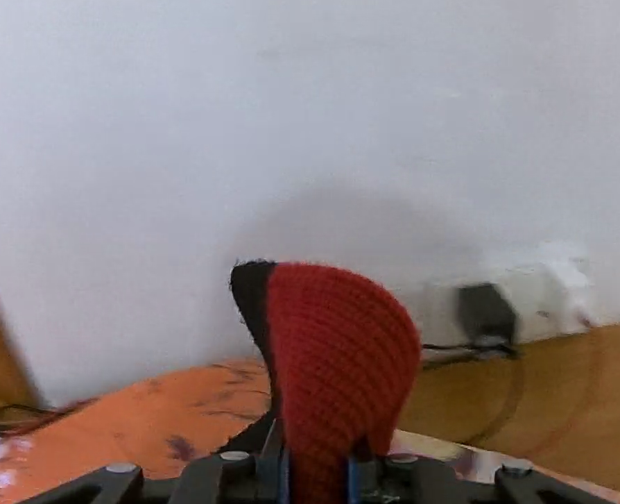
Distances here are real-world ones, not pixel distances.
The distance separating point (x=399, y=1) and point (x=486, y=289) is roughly 10.8 in.
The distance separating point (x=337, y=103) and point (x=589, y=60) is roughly 9.4 in.
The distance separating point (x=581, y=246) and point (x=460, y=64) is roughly 9.4 in.
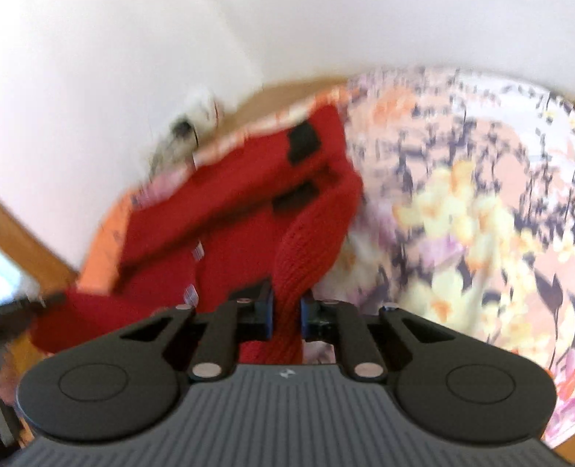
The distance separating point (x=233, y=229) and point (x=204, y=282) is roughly 3.1 in.
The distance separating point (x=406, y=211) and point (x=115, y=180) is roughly 26.3 in.
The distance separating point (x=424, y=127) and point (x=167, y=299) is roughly 15.4 in.
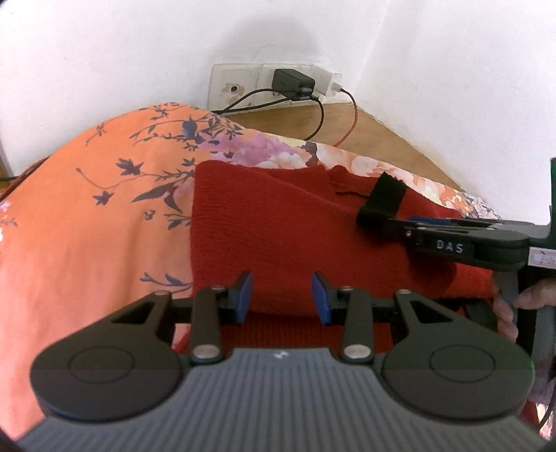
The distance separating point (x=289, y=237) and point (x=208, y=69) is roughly 11.6 in.
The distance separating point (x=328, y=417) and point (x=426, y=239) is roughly 6.8 in.
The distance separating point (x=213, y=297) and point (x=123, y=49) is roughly 12.8 in.
